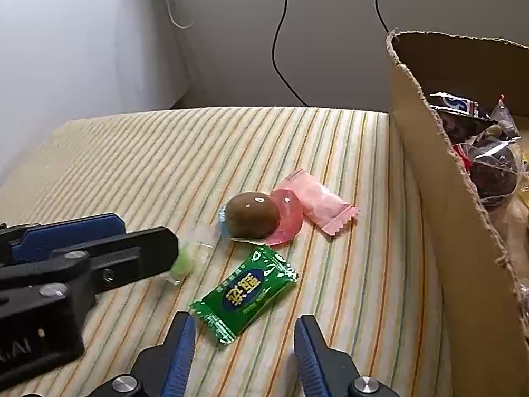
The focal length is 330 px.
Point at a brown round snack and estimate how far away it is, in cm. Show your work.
Position in the image: (252, 215)
Edges: (225, 215), (279, 215)
Size in the image = 279 - 225 = 54 px
Real size: about 2.7 cm
Distance = focal length * real size / size in the image = 330 * 2.7 / 54 = 16.5 cm
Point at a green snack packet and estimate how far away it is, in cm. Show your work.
Position in the image: (231, 306)
Edges: (208, 326), (281, 257)
Size in the image = sqrt((281 - 208)^2 + (326 - 257)^2) = 100 px
Real size: about 4.5 cm
Distance = focal length * real size / size in the image = 330 * 4.5 / 100 = 14.8 cm
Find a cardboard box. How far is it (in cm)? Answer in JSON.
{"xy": [495, 368], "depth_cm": 6.5}
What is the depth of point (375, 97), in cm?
48.4
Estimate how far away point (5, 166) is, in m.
0.304
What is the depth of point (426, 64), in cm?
18.5
